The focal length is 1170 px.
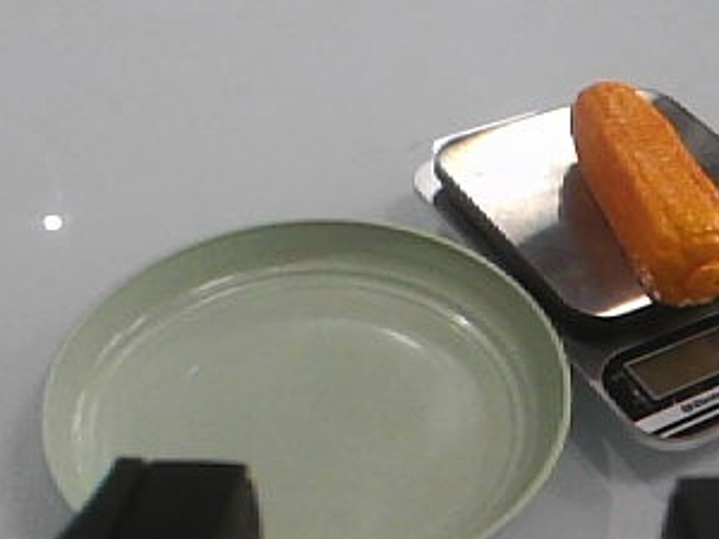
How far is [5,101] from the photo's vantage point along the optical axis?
2.211 ft

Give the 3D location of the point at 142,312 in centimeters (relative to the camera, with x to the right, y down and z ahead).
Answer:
(-8.9, 1.8, 49.9)

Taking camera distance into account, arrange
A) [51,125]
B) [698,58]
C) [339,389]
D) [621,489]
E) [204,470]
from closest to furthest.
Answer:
[204,470] < [621,489] < [339,389] < [51,125] < [698,58]

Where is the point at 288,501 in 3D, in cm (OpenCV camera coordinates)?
(-2.6, 8.5, 43.3)

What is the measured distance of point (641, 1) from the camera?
75.5cm

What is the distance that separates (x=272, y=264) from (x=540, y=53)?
267 mm

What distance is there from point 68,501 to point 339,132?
0.953 feet

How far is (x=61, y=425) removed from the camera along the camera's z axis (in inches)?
17.55

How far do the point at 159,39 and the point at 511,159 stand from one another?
0.914 ft

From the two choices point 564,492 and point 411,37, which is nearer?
point 564,492

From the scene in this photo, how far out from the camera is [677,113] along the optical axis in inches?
22.61

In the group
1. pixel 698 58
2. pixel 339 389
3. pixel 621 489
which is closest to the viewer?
pixel 621 489

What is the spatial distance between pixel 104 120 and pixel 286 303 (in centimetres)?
20.2

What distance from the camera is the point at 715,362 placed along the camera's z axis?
1.497 feet

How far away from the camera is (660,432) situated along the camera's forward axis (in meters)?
0.430

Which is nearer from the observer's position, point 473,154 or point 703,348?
point 703,348

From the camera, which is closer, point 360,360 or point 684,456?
point 684,456

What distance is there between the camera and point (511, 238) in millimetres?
497

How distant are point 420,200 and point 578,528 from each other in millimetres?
212

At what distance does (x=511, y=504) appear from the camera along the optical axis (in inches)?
15.91

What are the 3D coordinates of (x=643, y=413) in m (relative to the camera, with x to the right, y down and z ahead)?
(0.107, 0.054, 0.437)

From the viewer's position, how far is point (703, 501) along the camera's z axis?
10.6 cm

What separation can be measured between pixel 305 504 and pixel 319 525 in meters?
0.011
